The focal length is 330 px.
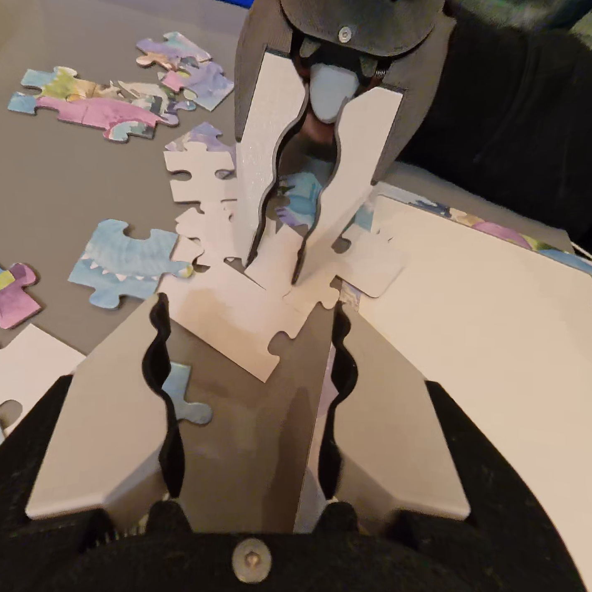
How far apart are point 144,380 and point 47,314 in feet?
0.366

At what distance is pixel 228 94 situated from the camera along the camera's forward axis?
0.961 feet

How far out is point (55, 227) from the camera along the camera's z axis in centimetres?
18.0

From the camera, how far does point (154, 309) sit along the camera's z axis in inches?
4.57

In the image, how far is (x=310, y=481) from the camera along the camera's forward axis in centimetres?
15.0

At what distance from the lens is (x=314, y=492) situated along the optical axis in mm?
148

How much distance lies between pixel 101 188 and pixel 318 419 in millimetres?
190

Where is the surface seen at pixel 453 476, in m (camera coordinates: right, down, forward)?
(0.031, 0.036, 0.067)

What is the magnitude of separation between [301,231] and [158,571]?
210mm

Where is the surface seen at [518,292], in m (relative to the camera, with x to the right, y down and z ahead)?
(0.157, 0.000, 0.264)

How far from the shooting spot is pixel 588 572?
168 millimetres

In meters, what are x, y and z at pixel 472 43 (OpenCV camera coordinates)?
(0.115, -0.166, 0.263)

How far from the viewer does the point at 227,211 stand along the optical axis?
0.729ft

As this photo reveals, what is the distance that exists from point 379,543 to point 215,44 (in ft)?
1.288

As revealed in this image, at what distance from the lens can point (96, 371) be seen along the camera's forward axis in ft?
0.277

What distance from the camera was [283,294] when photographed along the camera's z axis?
202mm
